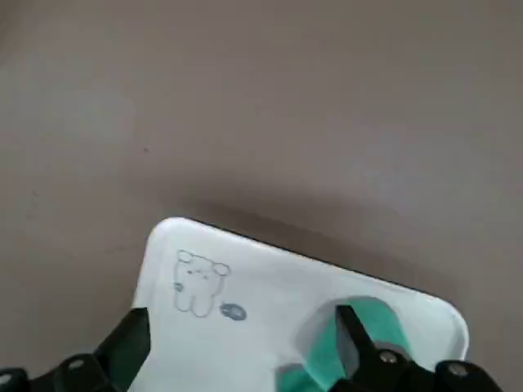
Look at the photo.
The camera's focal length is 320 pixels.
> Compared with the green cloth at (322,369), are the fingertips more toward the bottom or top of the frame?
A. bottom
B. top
B
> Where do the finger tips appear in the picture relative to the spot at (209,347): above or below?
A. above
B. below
A
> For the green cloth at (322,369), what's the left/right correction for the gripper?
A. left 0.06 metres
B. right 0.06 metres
B
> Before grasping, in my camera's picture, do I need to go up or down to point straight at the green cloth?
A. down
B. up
A
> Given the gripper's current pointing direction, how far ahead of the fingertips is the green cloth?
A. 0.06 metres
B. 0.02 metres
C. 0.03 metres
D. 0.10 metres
D
